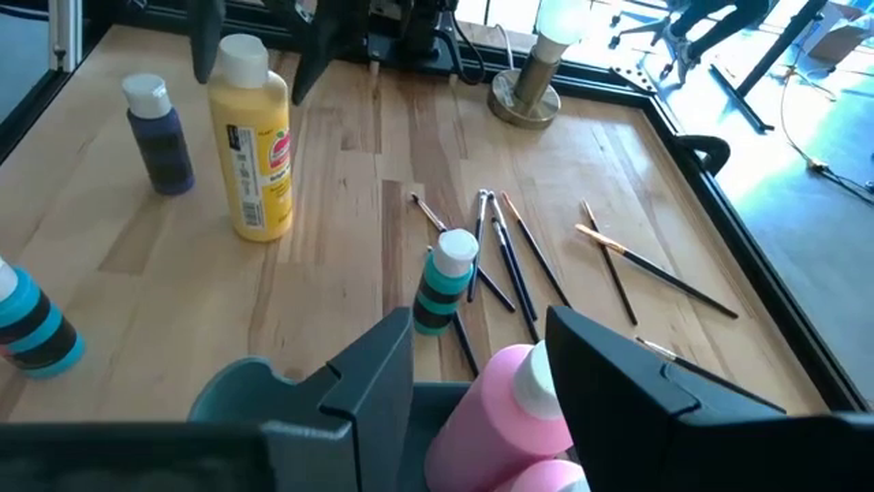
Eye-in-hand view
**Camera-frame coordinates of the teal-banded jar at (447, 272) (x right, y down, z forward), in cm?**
(0.0, 1.8, 29.6)

